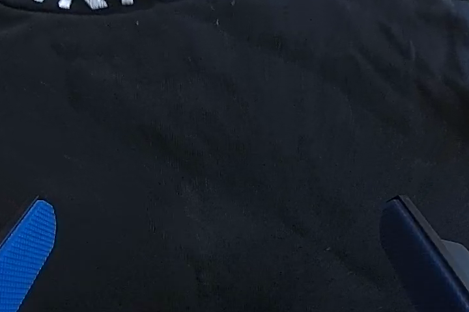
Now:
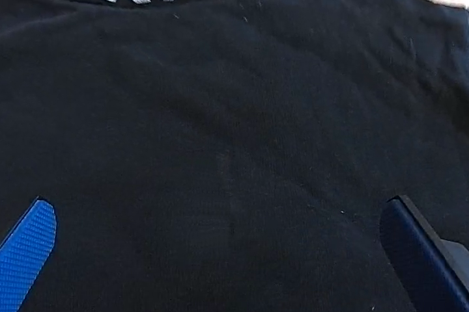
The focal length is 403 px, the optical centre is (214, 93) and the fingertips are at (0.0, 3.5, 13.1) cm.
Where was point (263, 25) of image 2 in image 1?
[238, 26]
